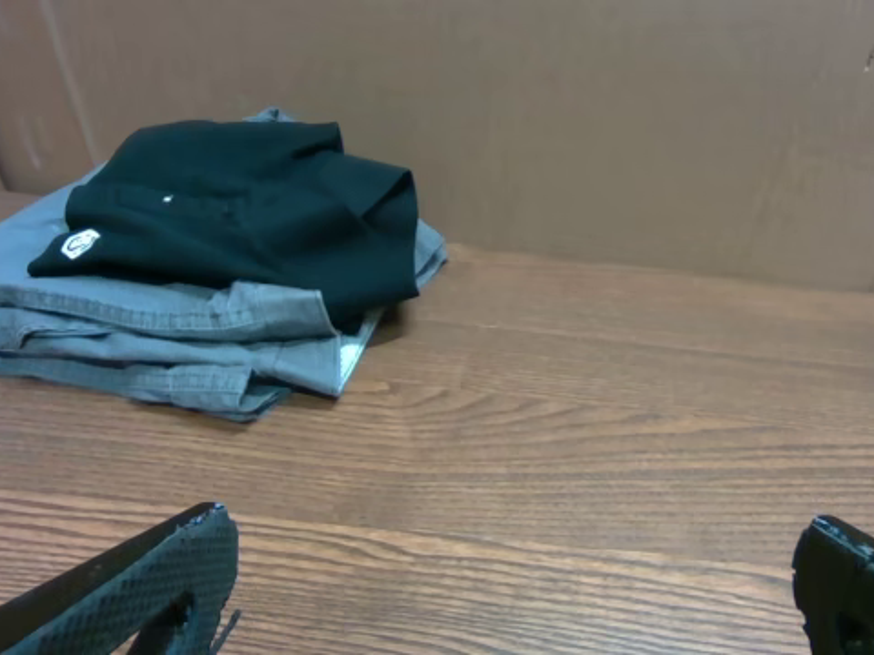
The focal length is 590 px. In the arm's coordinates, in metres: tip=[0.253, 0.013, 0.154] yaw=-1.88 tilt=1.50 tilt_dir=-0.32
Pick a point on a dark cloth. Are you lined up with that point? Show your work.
Dark cloth: pixel (221, 202)
Spot straight below the gripper: below the image
Offset right in the image ≈ -0.199 m
Offset up in the image ≈ 0.326 m
Image right, in the arm's axes = (cos(yaw), sin(yaw)) = (cos(-1.88), sin(-1.88)) = (-0.304, -0.953)
Image up, in the arm's axes = (-sin(yaw), cos(yaw)) = (0.953, -0.304)
Move = offset right * image right + offset up * image up = -0.199 * (-0.304, -0.953) + 0.326 * (0.953, -0.304) = (0.371, 0.091) m
Goal = tip + move = (0.253, 0.013) + (0.371, 0.091) = (0.624, 0.104) m
Length of the move = sqrt(0.371^2 + 0.091^2) = 0.382 m
Lined up (within 0.02 m)? 0.382 >= 0.02, so no
